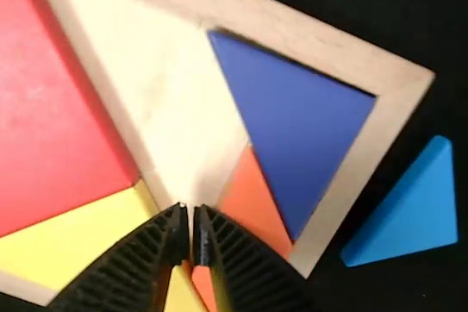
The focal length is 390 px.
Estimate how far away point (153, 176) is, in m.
0.125
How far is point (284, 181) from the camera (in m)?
0.119
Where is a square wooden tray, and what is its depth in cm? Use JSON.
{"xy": [353, 171], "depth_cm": 11.5}
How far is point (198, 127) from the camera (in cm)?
11.8
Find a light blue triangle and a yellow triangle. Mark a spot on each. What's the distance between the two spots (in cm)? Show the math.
Light blue triangle: at (406, 209), depth ≈ 11.6 cm
Yellow triangle: at (57, 244), depth ≈ 13.2 cm
Gap across the image ≈ 11.0 cm
Depth gap = 13.2 - 11.6 = 1.6 cm
Straight-line distance = sqrt(gap across the image^2 + depth gap^2) = sqrt(11.0^2 + 1.6^2) = 11.1 cm
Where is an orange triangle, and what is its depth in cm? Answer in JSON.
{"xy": [256, 196], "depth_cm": 12.1}
